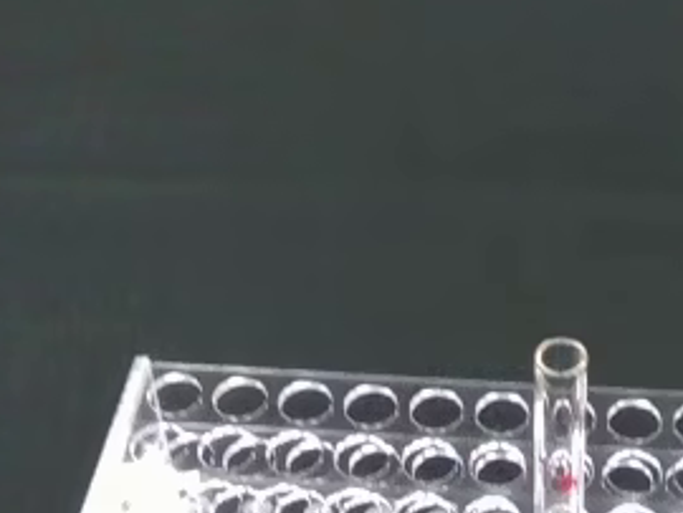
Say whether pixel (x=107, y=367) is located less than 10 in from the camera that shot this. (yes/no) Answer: No
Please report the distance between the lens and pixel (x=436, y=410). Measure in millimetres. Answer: 569 mm
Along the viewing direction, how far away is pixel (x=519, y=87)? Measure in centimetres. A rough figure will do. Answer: 82 cm
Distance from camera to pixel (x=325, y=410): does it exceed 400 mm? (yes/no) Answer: Yes
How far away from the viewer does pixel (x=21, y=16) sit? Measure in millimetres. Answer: 888 mm
